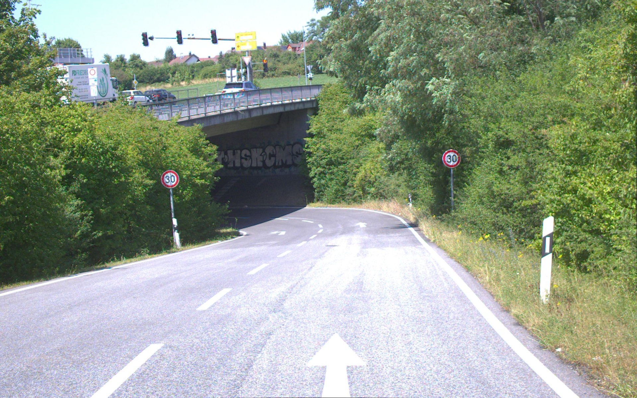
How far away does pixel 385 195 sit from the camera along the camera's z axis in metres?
64.2

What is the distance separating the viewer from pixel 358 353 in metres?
10.2

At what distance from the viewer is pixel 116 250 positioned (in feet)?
102

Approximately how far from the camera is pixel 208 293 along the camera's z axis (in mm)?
16341

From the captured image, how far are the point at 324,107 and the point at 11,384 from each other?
232 feet

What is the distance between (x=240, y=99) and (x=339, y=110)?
1290cm

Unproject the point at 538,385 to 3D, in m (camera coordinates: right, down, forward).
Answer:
(1.66, 1.42, 8.50)

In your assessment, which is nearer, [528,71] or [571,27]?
[528,71]

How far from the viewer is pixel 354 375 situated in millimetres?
9000

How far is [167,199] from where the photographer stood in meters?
38.7

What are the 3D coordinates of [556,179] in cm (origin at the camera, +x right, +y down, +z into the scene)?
(407, -26, 1921)

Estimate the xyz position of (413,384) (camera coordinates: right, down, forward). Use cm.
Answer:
(74, 144, 869)

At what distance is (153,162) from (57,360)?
2849cm

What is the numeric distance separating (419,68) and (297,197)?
43978mm

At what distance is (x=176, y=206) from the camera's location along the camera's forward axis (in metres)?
39.1

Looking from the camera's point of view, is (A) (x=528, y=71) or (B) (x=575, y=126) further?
(A) (x=528, y=71)

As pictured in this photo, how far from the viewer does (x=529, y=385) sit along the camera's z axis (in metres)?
8.52

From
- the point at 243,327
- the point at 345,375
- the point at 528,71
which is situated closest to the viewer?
the point at 345,375

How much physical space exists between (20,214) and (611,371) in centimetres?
1507

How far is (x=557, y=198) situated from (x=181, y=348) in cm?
976

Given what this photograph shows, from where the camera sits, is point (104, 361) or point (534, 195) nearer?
point (104, 361)

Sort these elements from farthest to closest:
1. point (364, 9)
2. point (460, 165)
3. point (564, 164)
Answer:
point (364, 9) > point (460, 165) > point (564, 164)

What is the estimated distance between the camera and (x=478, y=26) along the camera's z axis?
29.4m
